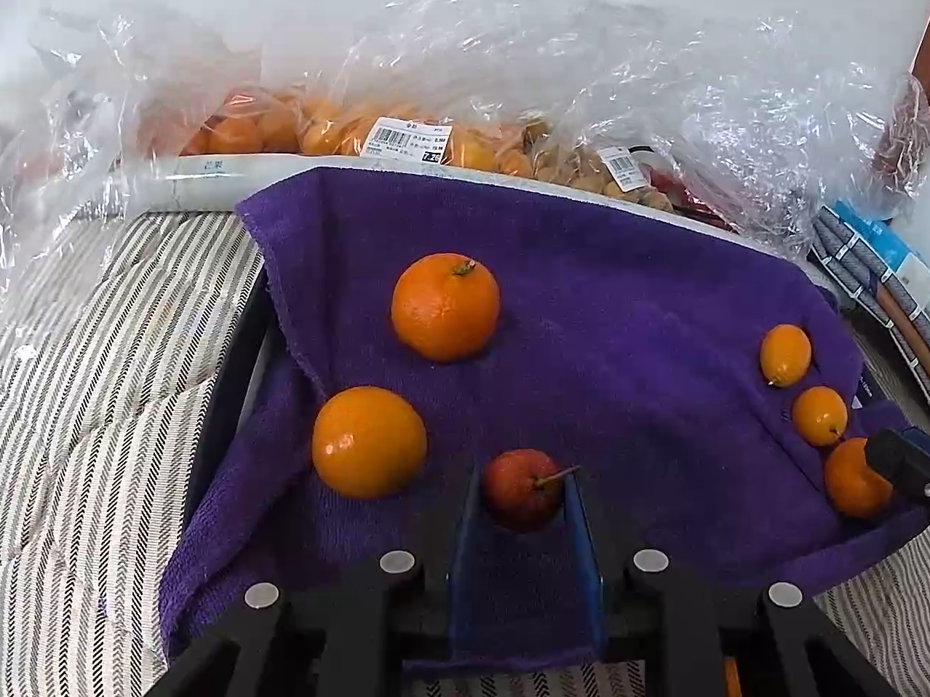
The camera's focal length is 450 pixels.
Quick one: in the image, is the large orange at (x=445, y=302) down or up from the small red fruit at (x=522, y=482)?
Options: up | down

up

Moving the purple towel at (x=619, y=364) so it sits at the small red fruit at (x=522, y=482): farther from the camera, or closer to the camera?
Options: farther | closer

closer

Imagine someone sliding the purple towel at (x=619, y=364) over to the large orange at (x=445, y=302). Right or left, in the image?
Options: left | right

left

